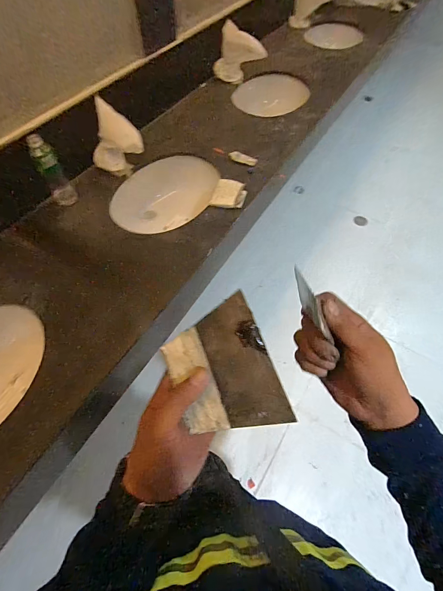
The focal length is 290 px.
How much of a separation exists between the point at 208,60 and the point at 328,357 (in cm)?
150.6

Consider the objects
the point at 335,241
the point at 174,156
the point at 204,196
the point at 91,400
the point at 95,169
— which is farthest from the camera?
the point at 335,241

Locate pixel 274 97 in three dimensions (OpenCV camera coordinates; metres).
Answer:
(0.261, -0.973, 1.435)

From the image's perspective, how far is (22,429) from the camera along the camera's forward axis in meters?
0.689

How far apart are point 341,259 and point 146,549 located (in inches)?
76.25

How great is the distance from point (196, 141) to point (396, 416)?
119.8 centimetres

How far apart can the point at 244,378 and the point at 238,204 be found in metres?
0.819

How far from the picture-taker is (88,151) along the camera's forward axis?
3.390 feet

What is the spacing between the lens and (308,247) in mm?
2111

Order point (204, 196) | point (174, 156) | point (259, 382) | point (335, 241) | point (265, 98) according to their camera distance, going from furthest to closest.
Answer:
point (335, 241), point (265, 98), point (204, 196), point (174, 156), point (259, 382)

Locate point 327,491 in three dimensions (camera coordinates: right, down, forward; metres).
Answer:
(0.451, 0.831, 1.236)

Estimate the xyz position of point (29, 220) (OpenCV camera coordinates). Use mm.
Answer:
(-613, -238, 933)

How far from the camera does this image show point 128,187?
1094 mm

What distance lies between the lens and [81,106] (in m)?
0.961

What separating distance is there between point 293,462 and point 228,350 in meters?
1.311

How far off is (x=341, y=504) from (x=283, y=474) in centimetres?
24.8

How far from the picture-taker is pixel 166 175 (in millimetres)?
1179

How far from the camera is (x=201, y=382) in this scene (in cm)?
25.2

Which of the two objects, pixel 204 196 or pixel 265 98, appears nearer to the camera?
pixel 204 196

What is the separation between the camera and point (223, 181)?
99.6cm

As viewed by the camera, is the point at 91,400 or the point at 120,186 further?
the point at 120,186

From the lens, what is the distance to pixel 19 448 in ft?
2.245

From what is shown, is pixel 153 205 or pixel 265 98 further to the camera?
pixel 265 98
